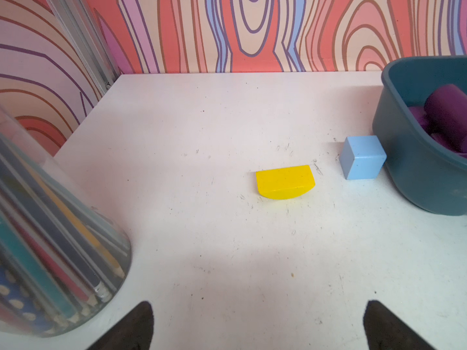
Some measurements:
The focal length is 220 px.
(1) How far must I push the gripper forward so the fingertips line up with the bin at (434, 181)? Report lengths in cm. Digits only.
Solution: 8.9
(2) Which direction and how far sideways to align the fingertips with the yellow half-round at (284, 181)? Report lengths in cm. Digits only. Positive means right.
Solution: 2.5
(3) In 3D, how far are the fingertips from the light blue cube at (362, 156)? Report lengths in cm. Digits only.
Solution: 16.1
(4) Give the two-axis move, ignoring depth, that centers the gripper on the bin at (434, 181). Report lengths in cm. Digits only. Use signs: + is right and up.
Solution: [13.5, 1.9]
(5) How far ahead along the tool axis is the yellow half-round at (284, 181) from the TCP? Report lengths in cm. Digits only.
Solution: 12.2
(6) In the gripper frame, how far must I translate up or down so I'm aligned with the yellow half-round at (284, 181)? Report lengths in cm. Digits only. Positive means up.
Solution: 0.4
